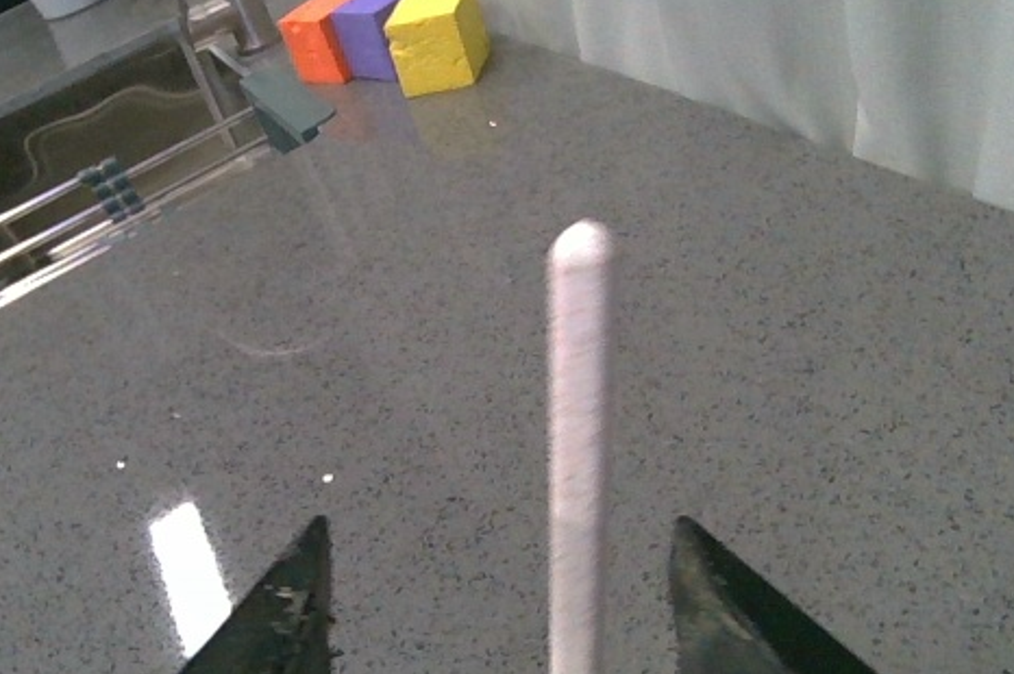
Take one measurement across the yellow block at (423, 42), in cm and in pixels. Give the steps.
Actual size: about 7.4 cm
Edges: (390, 51), (483, 28)
Apparent size = sqrt((483 - 390)^2 + (51 - 28)^2) = 96 px
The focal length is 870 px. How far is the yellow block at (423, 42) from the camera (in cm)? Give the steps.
Depth = focal length * actual size / apparent size = 870 * 7.4 / 96 = 67.1 cm
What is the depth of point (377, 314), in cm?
48.2
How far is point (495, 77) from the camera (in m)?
0.670
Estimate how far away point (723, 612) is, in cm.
8.4
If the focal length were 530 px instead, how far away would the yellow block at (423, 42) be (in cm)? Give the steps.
Depth = focal length * actual size / apparent size = 530 * 7.4 / 96 = 40.9 cm
